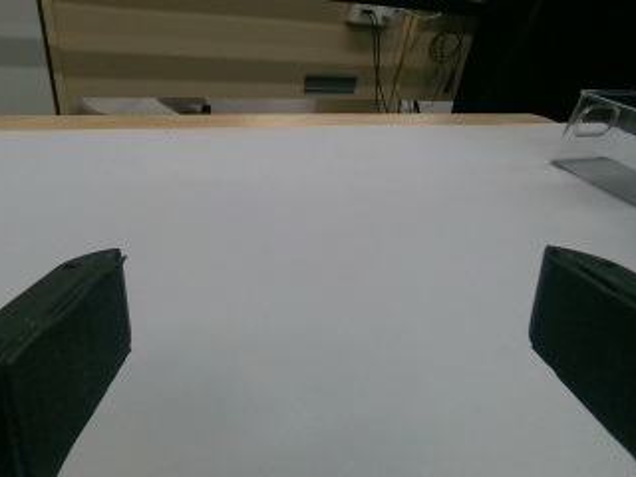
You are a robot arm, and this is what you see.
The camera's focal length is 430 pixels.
In terms of distance to the camera, which is greater: the point at <328, 22> or the point at <476, 207>? Format: JSON Answer: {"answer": "point at <328, 22>"}
What's the distance from my viewpoint to the point at <326, 211>? (Unit: metres) Round it. Format: JSON Answer: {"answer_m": 0.3}
If I'm looking through this camera, how far away is the point at <436, 28>? (Unit: metres) Round it. Format: JSON Answer: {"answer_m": 1.6}
How far does the point at <474, 277> lie from the point of view of this shot? (Unit: metres) Round it. Format: JSON Answer: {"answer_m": 0.3}
Based on this photo, what's the distance between the point at <402, 54> and the point at <476, 207>? (Unit: metres) Round it. Format: JSON Answer: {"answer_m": 1.5}
